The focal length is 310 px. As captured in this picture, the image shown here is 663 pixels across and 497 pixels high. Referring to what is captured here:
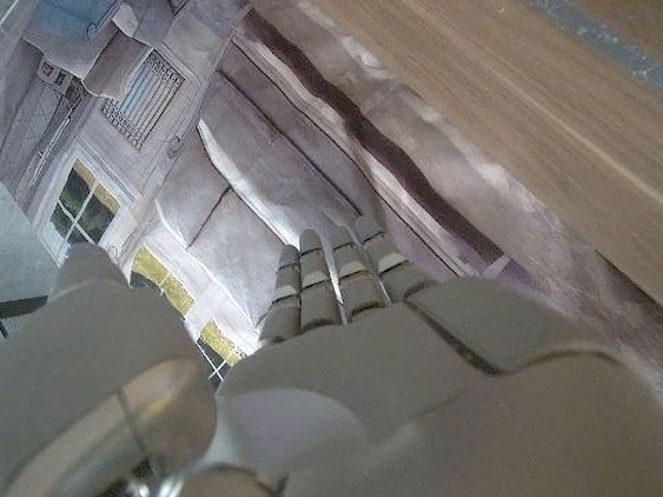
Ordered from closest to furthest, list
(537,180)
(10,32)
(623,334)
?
(537,180)
(623,334)
(10,32)

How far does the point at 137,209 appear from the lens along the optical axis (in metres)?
0.669

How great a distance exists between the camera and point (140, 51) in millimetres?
649

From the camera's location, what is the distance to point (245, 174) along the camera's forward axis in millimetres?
521

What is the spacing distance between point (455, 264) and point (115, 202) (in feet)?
2.419

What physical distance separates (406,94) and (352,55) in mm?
115

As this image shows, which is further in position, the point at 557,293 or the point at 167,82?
the point at 167,82

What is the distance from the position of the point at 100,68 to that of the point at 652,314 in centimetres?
109.9

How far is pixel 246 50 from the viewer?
1.798 ft

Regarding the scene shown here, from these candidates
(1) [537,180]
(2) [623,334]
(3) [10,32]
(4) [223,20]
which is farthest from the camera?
(3) [10,32]

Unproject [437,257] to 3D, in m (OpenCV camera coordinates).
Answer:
(0.166, 0.014, 0.529)

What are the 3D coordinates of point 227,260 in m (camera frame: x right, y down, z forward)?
(-0.193, 0.020, 0.545)

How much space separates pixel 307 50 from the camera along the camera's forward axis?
1.794 ft

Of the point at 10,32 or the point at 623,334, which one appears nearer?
the point at 623,334

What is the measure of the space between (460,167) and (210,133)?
1.393 ft

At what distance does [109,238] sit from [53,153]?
27.2 cm

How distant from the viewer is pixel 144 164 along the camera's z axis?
0.663 metres

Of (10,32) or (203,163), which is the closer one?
(203,163)

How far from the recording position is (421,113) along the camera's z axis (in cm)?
52.0

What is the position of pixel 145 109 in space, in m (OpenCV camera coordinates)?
(-0.427, -0.293, 0.662)

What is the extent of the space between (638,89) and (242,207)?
0.459 metres

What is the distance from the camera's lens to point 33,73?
0.726 meters

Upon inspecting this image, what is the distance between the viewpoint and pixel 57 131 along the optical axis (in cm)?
71.4
